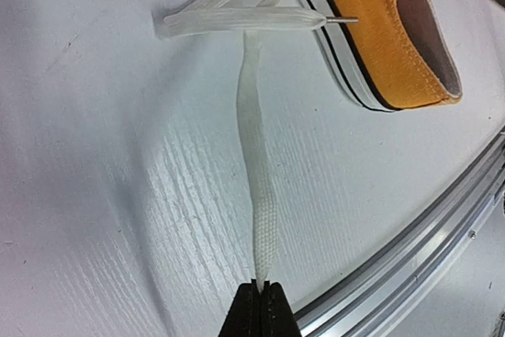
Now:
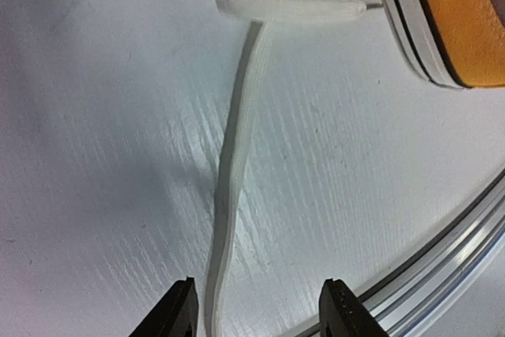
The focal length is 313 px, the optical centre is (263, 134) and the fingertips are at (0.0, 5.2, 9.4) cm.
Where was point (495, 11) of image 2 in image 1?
[412, 43]
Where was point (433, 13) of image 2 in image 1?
[358, 48]
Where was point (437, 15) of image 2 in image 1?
[361, 49]
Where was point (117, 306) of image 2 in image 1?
[97, 302]
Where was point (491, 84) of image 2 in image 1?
[415, 105]
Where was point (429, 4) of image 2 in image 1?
[354, 40]
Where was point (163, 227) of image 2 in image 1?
[136, 231]
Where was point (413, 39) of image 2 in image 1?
[344, 71]
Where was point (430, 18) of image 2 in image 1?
[355, 52]
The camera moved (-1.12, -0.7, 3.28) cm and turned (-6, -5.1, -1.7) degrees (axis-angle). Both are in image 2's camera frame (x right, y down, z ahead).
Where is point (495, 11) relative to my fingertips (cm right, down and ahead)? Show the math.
In image 1: (412, 43)
Lens distortion: too large to triangulate
Depth by eye ≈ 11.8 cm
Right of the camera ≈ 11.6 cm
Down from the camera ≈ -6.1 cm
From the fingertips = (right, down, depth) - fingertips = (11.6, -6.1, 11.8) - (0.0, 5.2, 9.4) = (11.6, -11.3, 2.4) cm
Between the fingers? no
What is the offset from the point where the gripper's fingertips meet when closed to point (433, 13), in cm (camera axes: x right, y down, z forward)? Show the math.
In image 1: (358, 48)
Lens distortion: too large to triangulate
Depth by eye ≈ 13.5 cm
Right of the camera ≈ 8.7 cm
Down from the camera ≈ -6.1 cm
From the fingertips = (right, down, depth) - fingertips = (8.7, -6.1, 13.5) - (0.0, 5.2, 9.4) = (8.7, -11.3, 4.1) cm
Between the fingers? no
